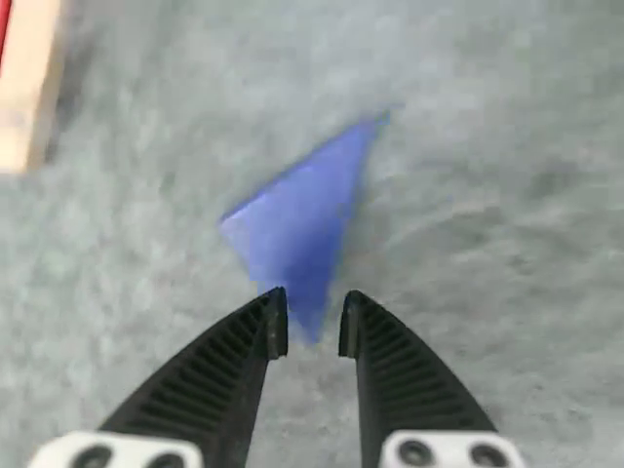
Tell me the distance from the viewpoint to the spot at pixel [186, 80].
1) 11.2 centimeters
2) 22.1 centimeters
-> 1
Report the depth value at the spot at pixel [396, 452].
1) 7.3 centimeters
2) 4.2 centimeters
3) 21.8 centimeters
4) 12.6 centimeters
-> 1
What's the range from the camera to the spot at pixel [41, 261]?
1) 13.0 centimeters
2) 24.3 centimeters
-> 1
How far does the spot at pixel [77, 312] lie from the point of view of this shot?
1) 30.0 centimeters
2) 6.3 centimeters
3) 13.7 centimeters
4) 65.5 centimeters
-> 3
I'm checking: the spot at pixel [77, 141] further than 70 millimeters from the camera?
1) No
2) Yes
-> 2
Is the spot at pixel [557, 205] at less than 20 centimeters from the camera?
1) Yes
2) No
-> 1
